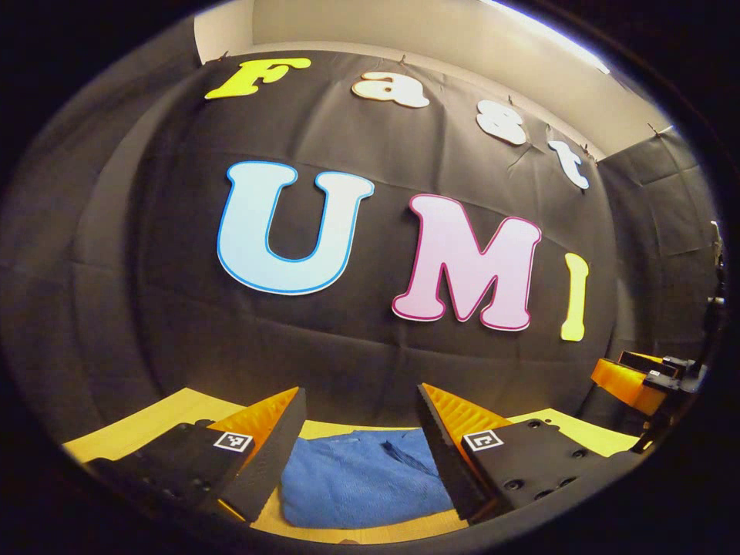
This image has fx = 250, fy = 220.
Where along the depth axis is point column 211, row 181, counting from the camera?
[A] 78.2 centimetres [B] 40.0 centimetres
B
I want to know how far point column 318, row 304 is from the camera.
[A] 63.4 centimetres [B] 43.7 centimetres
B
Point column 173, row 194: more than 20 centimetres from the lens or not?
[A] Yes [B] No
A
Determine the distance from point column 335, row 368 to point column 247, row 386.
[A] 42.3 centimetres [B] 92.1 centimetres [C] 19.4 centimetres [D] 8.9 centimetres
C
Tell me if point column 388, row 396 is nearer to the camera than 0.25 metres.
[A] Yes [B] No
B
